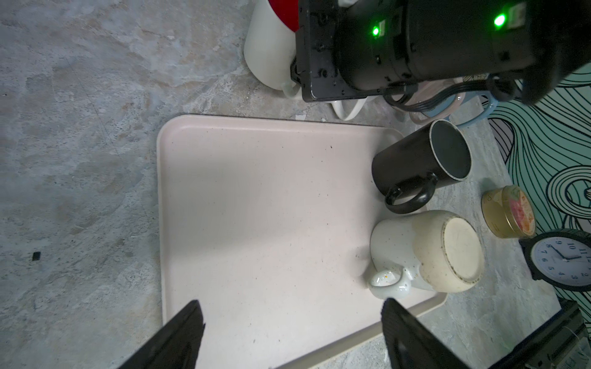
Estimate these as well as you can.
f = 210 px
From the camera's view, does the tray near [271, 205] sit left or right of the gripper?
Left
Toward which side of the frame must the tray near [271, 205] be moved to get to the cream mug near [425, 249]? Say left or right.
Right
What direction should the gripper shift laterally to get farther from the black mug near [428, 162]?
Left
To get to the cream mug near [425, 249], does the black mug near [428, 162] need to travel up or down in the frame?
Down
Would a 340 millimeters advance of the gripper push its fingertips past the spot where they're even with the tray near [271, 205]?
Yes
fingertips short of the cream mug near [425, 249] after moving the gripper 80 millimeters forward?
Yes
